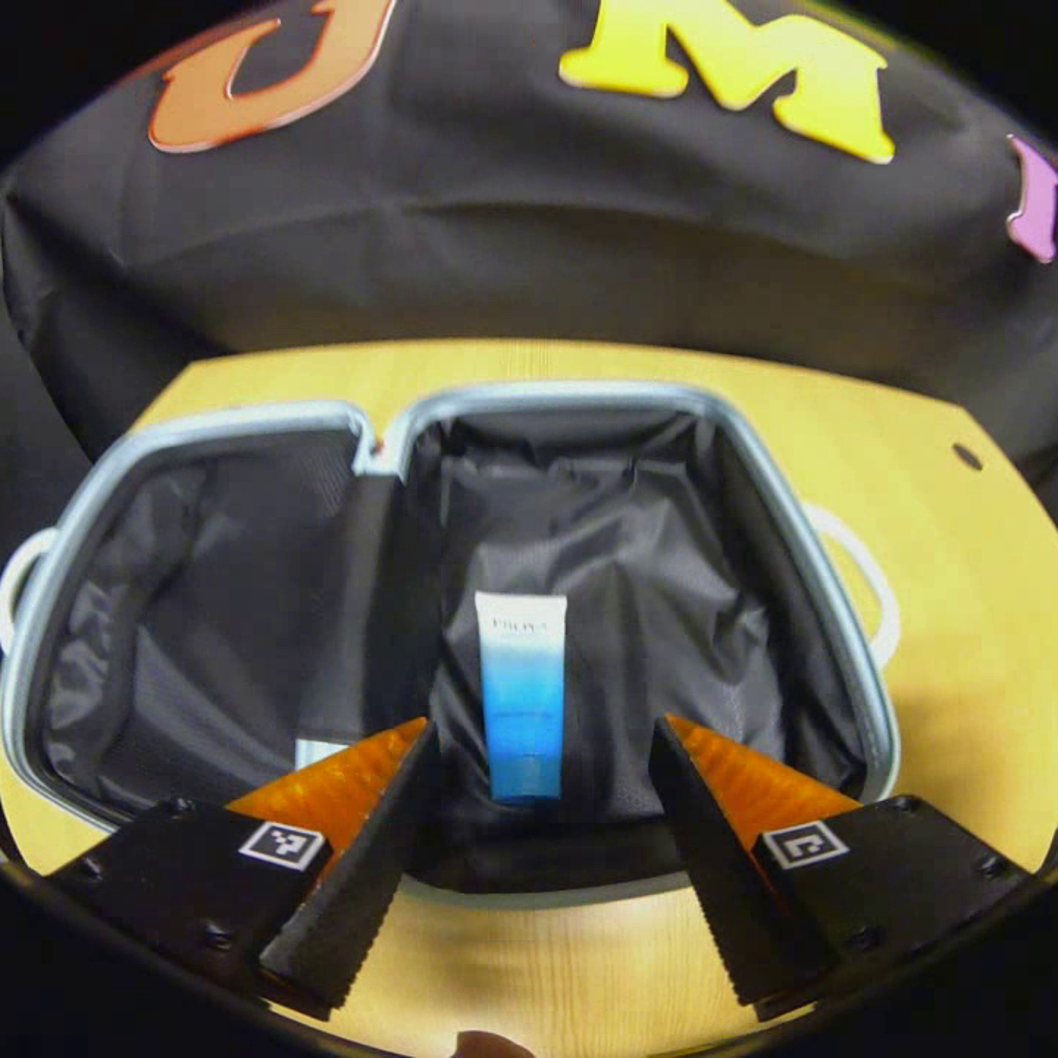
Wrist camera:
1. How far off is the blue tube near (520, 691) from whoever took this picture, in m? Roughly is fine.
0.21 meters
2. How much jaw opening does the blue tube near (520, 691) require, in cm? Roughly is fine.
4 centimeters
